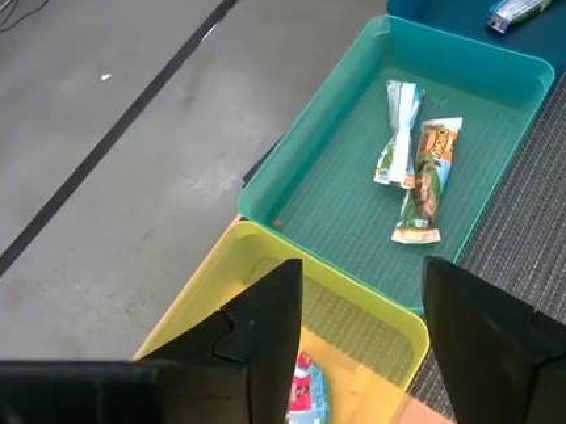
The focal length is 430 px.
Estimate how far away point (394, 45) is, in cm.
45.5
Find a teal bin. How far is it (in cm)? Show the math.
Pixel: (313, 197)
Edge pixels: (317, 94), (491, 194)
Span in pixels = √((491 - 317)² + (194 - 94)²) = 201 px
Physical span ≈ 19.2 cm
Depth = focal length · physical span / span in pixels = 430 · 19.2 / 201 = 41.1 cm
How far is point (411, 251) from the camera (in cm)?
38.8
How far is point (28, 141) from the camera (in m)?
1.759
